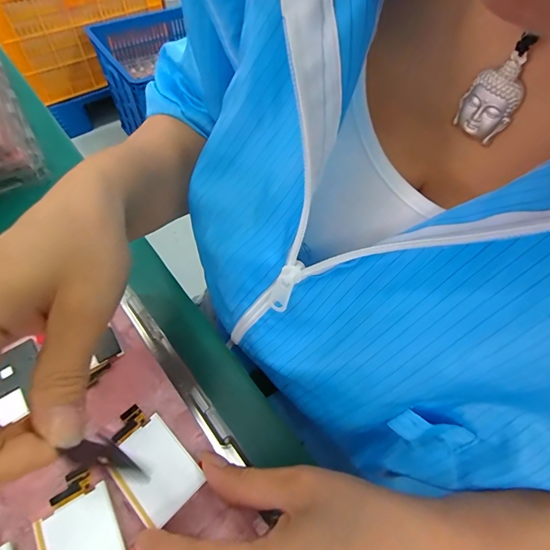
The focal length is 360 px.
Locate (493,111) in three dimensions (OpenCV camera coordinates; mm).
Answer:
(88, -65, 145)

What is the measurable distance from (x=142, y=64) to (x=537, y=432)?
165.3 cm

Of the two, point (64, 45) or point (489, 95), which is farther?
point (64, 45)

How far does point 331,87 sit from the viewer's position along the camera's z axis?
12.9 cm

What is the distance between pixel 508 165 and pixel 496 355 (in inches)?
3.61

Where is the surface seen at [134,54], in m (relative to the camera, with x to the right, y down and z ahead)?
(-0.538, -0.846, 1.383)

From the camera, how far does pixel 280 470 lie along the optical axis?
0.181 meters

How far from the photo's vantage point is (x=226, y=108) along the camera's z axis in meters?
0.190

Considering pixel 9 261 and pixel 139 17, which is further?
pixel 139 17

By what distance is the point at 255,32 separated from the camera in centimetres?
16.6

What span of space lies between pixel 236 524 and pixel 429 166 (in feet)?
0.669

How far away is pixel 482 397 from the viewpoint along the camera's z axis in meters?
0.181

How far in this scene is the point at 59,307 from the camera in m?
0.141

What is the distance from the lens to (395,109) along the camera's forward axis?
17.6 cm

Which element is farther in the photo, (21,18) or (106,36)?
(106,36)

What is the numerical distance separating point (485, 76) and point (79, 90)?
1643 millimetres

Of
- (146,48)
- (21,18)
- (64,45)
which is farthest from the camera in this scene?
(146,48)

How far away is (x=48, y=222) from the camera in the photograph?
0.150 meters

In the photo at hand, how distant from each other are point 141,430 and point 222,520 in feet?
0.209

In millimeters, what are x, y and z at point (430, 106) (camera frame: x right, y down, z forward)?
(72, -77, 166)

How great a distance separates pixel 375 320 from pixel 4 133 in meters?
0.365

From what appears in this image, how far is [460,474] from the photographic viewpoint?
0.188 m

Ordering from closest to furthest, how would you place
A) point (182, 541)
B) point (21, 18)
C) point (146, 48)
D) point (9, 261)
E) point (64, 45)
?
point (9, 261) < point (182, 541) < point (21, 18) < point (64, 45) < point (146, 48)
